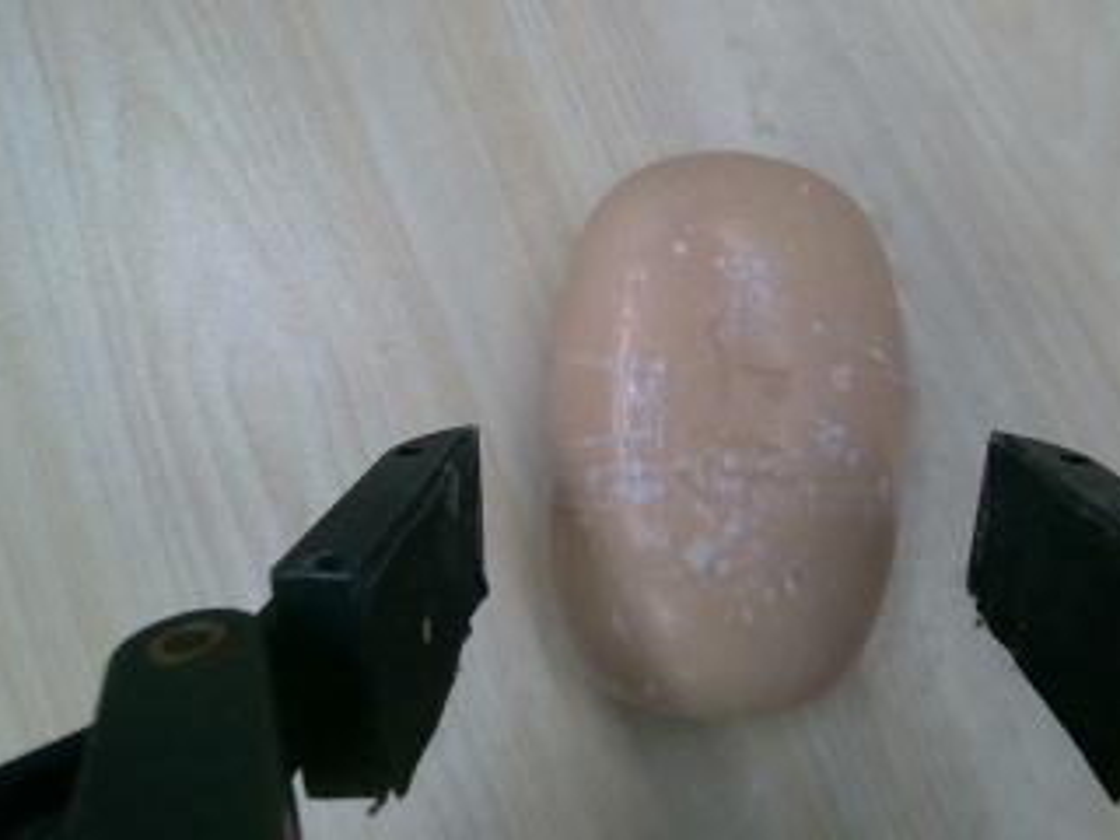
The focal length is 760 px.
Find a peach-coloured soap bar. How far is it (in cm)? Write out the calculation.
Position in the image: (722, 386)
Edge pixels: (724, 155), (724, 715)
Size in pixels = 715 - 155 = 560 px
True size ≈ 9.1 cm
Depth = focal length · true size / size in pixels = 760 · 9.1 / 560 = 12.3 cm
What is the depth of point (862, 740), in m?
0.137
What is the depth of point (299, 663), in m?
0.066
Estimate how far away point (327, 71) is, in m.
0.143
